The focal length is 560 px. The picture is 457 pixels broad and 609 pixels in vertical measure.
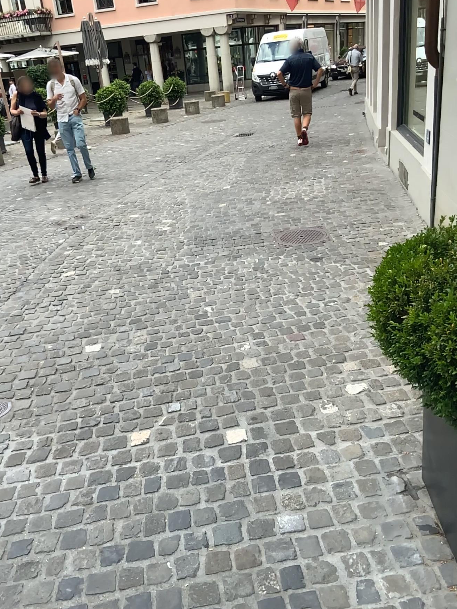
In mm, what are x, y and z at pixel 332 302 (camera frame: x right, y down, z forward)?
(704, -14, 3775)

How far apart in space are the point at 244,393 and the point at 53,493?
3.36 ft

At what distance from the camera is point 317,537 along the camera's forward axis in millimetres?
1956

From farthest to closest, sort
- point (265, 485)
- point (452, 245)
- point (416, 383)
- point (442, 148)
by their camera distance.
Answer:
1. point (442, 148)
2. point (265, 485)
3. point (452, 245)
4. point (416, 383)

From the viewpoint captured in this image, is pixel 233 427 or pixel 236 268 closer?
pixel 233 427

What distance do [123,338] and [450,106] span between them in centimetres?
287

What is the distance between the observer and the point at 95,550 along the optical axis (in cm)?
202

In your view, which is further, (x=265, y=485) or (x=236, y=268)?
(x=236, y=268)

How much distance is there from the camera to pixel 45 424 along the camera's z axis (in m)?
2.82

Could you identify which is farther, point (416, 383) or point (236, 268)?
point (236, 268)

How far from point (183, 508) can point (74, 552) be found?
424 millimetres

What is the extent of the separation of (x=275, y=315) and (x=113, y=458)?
1571mm

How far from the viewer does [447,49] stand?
3930 millimetres

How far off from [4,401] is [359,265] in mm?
2682

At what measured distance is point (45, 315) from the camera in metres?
4.14

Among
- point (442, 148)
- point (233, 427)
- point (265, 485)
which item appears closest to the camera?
point (265, 485)

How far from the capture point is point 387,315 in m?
1.52

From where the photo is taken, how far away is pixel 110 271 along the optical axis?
4.91 meters

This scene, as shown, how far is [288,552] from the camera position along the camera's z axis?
6.26ft

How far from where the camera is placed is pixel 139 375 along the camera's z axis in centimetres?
317

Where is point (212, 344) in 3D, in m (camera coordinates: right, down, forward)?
(-0.10, 0.24, 3.42)

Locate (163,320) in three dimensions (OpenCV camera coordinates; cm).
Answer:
(-45, 11, 383)

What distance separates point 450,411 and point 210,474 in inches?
46.6
